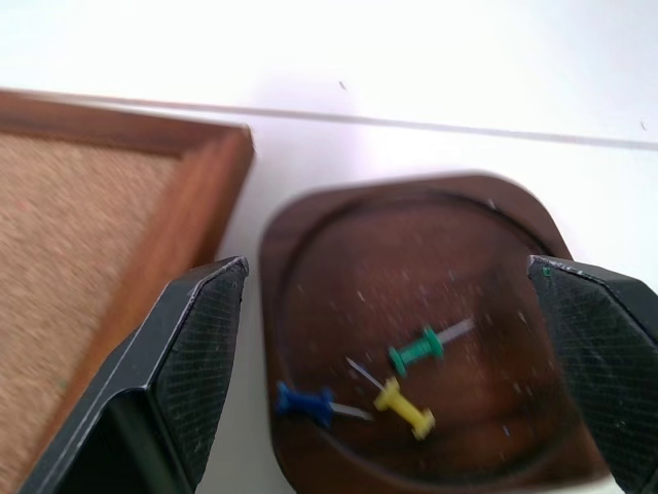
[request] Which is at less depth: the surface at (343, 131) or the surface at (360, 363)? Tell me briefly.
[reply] Looks like the surface at (360, 363).
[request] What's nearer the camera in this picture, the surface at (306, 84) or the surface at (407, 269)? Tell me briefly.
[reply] I'd say the surface at (407, 269).
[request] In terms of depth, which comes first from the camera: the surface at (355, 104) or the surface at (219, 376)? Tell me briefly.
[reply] That's the surface at (219, 376).
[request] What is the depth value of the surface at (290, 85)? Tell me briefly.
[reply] I'd say 17.8 cm.
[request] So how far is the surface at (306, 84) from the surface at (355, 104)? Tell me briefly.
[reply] Around 2.4 cm, point to point.
